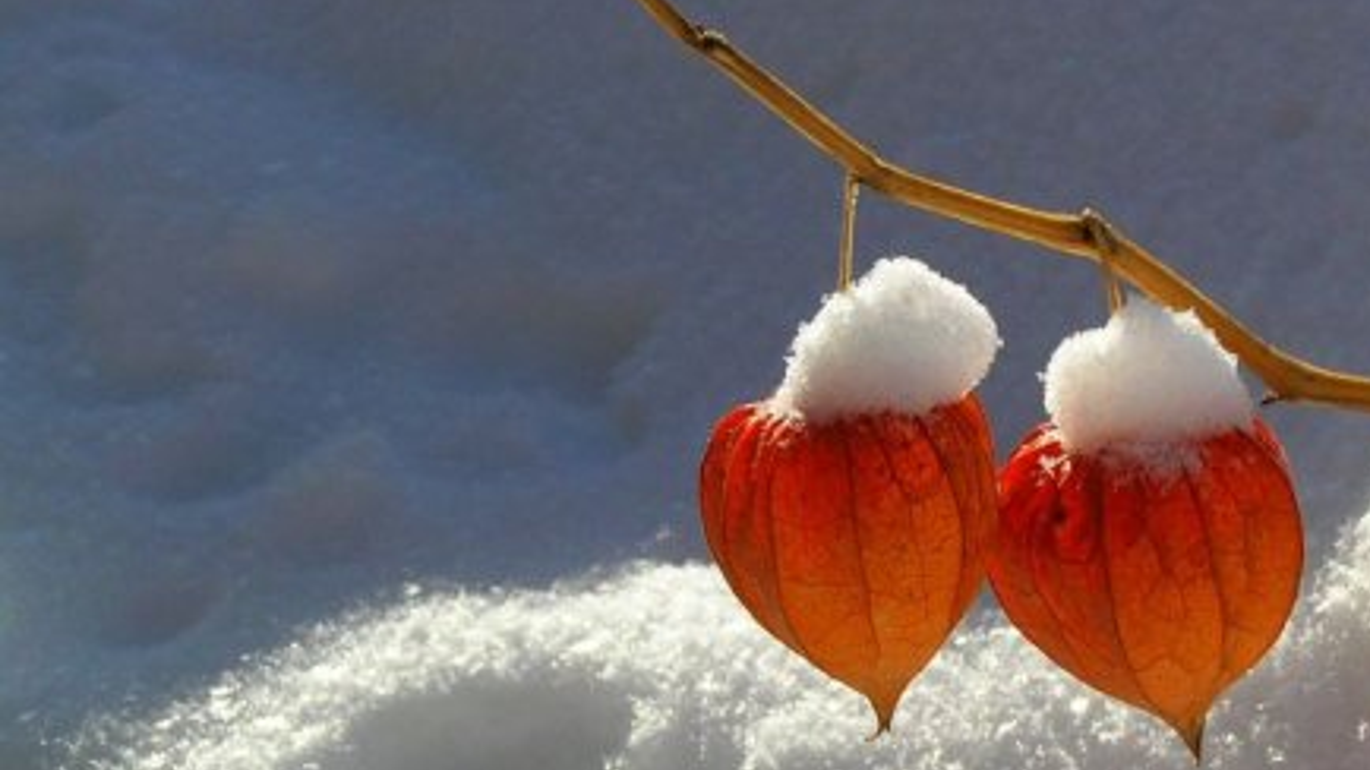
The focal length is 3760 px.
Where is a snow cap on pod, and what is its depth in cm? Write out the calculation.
Pixel: (888, 345)
Edge pixels: (771, 399), (986, 310)
Size in pixels = √((986 - 771)² + (399 - 310)²) = 233 px
Real size ≈ 3.4 cm
Distance from the camera = focal length · real size / size in pixels = 3760 · 3.4 / 233 = 54.9 cm
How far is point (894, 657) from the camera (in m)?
0.557
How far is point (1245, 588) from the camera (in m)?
0.544
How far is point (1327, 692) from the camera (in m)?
0.675
